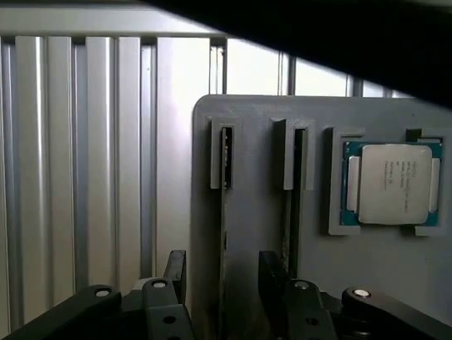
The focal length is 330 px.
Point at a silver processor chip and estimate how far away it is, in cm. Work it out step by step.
Position in the image: (394, 195)
Endpoints: (392, 224), (397, 144)
Span in pixels = sqrt((397 - 392)^2 + (224 - 144)^2) = 80 px
Physical span ≈ 4.2 cm
Distance = focal length * physical span / span in pixels = 330 * 4.2 / 80 = 17.3 cm
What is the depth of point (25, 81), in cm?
18.9
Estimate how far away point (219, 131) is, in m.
0.16
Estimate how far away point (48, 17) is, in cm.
18.6
